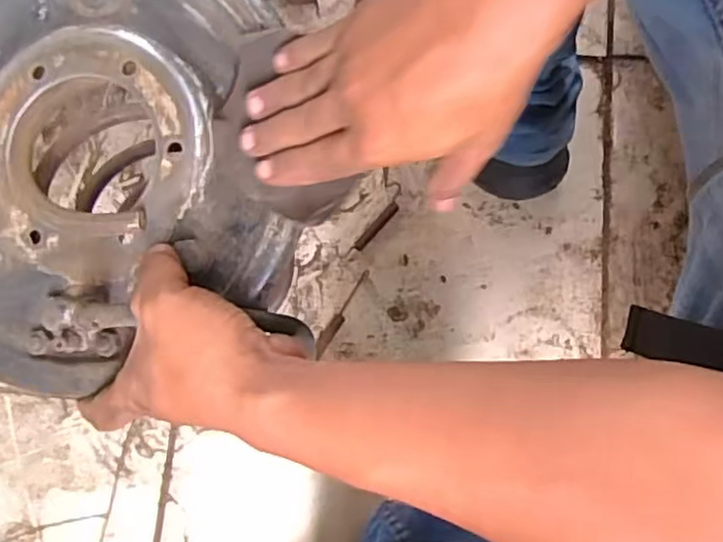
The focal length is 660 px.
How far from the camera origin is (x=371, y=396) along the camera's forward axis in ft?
0.91

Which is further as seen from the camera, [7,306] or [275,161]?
[7,306]

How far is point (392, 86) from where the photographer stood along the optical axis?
276mm

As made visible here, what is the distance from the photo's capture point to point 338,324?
0.65 m

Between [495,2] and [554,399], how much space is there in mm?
150

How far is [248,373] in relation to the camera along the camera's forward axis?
11.73 inches

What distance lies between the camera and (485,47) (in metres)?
0.25

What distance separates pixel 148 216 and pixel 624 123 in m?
0.52

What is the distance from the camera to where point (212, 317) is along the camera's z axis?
12.27 inches

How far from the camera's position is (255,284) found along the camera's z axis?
0.36 m

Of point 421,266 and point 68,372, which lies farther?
point 421,266

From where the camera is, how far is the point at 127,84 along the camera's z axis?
386mm

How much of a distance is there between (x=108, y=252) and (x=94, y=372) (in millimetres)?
67

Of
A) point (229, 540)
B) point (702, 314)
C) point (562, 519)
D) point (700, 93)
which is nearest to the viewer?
point (562, 519)

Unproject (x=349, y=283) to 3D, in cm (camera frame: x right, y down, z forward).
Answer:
(-1.2, 1.2, 66.2)

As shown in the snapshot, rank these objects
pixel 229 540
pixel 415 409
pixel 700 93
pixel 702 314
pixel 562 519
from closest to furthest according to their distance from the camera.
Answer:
pixel 562 519
pixel 415 409
pixel 702 314
pixel 700 93
pixel 229 540

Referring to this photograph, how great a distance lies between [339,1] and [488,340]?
39.9 cm

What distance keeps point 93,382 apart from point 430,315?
0.36 metres

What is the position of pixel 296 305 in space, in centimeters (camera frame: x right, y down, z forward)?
(-6.4, 3.3, 65.9)

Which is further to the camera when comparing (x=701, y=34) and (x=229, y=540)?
(x=229, y=540)

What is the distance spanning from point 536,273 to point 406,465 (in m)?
0.43

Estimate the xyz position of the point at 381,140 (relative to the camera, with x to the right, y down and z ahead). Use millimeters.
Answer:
(9, -58, 291)

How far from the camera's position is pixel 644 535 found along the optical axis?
212mm
